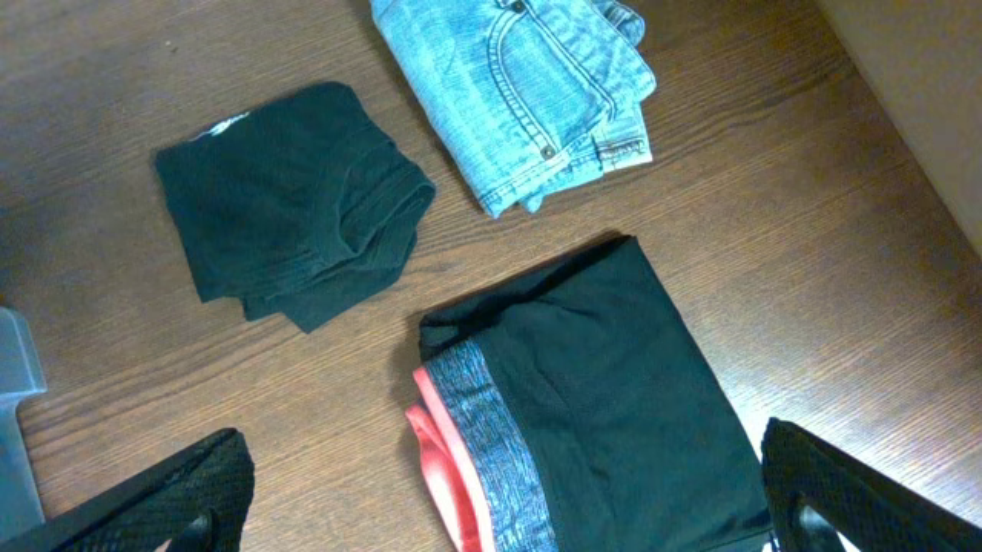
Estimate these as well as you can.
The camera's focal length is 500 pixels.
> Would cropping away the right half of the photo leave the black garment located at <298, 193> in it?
yes
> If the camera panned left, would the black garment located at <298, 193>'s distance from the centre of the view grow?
no
